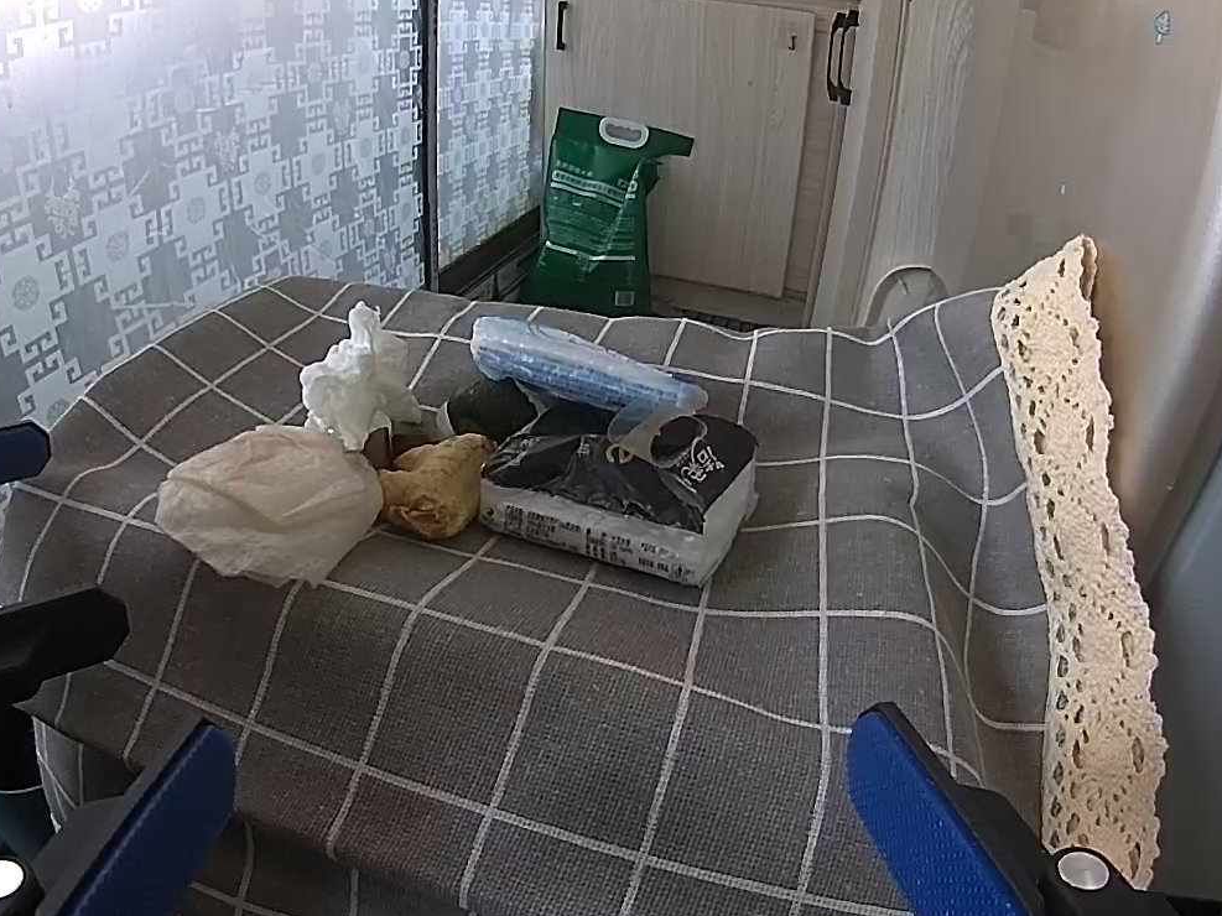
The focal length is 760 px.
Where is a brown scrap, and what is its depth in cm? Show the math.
Location: (435, 484)
Edge pixels: (379, 469), (480, 494)
Size in the image = √((480 − 379)² + (494 − 469)²) = 104 px
True size ≈ 3.2 cm
Distance = focal length × true size / size in the image = 760 × 3.2 / 104 = 23.4 cm
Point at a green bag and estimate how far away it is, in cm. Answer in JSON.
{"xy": [602, 218], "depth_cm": 138.8}
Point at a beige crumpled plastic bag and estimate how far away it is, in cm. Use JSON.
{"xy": [274, 509], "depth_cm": 18.6}
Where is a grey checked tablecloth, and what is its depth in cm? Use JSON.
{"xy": [602, 725], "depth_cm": 15.3}
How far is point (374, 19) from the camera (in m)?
0.836
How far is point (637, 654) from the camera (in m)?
0.170
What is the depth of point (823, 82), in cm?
118.8
